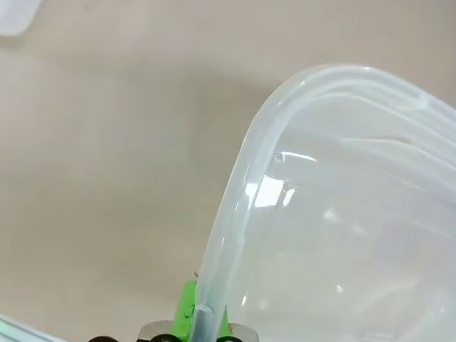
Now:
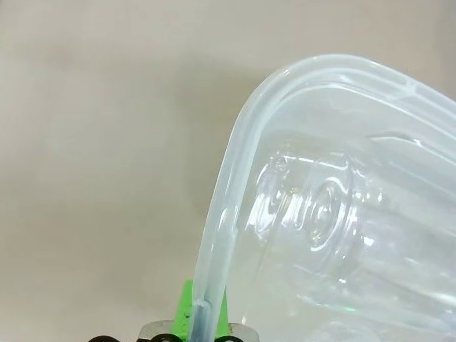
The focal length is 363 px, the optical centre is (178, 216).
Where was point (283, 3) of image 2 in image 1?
[293, 27]
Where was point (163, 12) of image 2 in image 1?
[187, 30]
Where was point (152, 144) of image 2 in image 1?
[173, 147]
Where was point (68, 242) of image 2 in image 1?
[91, 231]
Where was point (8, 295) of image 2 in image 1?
[31, 279]
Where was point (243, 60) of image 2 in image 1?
[256, 76]
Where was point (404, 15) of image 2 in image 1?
[402, 40]
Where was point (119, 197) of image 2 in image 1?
[141, 193]
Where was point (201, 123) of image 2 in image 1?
[217, 130]
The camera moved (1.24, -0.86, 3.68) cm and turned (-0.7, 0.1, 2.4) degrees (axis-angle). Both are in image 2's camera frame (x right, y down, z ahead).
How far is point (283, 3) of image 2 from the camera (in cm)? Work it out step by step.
Match in image 1: (293, 27)
Lens distortion: too large to triangulate
Estimated depth: about 24.9 cm
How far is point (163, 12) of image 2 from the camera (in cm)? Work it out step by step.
Match in image 1: (187, 30)
Lens distortion: too large to triangulate
Estimated depth: about 25.3 cm
